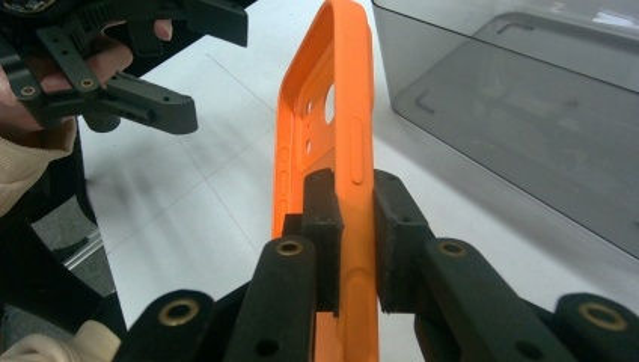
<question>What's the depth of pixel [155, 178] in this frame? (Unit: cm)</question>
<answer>Maybe 32.5cm.</answer>
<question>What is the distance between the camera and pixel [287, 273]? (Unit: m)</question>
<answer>Pixel [287, 273] sits about 0.061m away.</answer>
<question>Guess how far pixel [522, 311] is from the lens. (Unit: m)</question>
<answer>It's about 0.051m away.</answer>
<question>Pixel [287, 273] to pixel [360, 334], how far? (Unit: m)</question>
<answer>Approximately 0.031m.</answer>
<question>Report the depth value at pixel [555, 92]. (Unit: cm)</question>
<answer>Around 14.5cm.</answer>
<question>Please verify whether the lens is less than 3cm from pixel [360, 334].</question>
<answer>No</answer>
